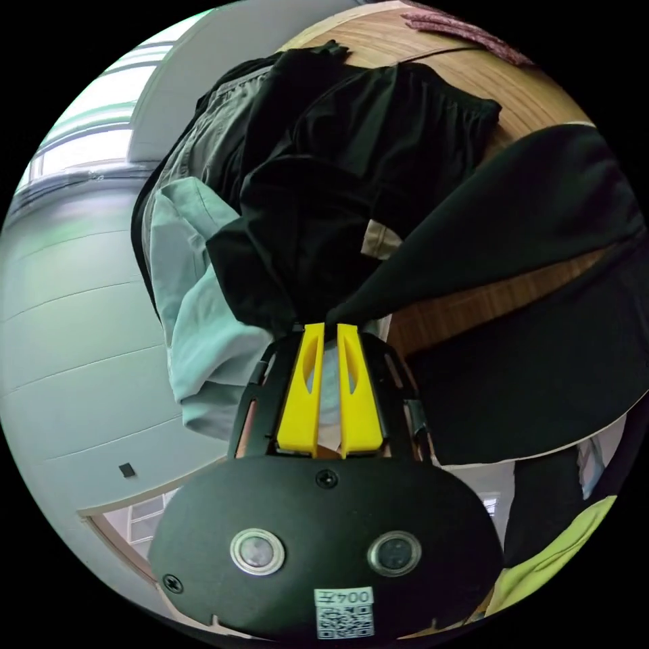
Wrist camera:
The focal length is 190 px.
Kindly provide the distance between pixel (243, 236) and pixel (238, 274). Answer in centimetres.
5.0
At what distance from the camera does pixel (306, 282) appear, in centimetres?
24.7
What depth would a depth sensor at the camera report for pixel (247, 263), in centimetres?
22.8
